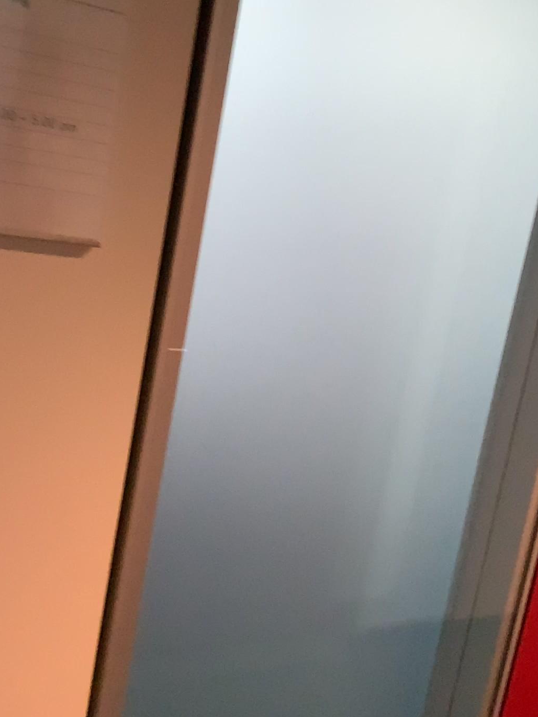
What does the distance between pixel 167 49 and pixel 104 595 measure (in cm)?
42

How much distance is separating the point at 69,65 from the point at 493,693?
0.79 m

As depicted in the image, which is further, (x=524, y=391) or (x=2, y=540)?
(x=524, y=391)

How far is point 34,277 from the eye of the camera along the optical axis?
0.58m

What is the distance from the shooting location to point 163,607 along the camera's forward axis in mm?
833

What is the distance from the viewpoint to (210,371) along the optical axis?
79 cm

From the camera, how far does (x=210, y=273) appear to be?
0.76 m

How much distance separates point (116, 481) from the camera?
0.66 metres

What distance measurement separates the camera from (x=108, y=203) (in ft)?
1.92

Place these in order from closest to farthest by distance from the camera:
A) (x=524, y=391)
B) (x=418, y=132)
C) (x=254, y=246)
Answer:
1. (x=254, y=246)
2. (x=418, y=132)
3. (x=524, y=391)

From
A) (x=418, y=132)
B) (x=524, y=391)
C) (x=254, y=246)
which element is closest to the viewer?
(x=254, y=246)

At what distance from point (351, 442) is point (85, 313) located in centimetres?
38

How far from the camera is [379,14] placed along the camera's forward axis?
0.76 metres

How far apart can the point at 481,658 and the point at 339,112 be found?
2.00ft

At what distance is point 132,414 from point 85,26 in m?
0.29

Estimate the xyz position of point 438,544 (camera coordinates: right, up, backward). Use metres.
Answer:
(0.20, -0.22, -0.99)

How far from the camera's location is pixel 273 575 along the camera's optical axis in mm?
894

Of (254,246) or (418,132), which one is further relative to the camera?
(418,132)

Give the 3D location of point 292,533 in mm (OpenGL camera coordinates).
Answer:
(25, -181, -890)

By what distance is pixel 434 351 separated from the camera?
0.92 m

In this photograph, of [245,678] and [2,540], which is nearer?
[2,540]

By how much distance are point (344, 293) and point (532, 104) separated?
30 centimetres

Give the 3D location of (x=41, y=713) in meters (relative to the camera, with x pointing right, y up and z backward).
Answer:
(-0.18, -0.28, -0.68)
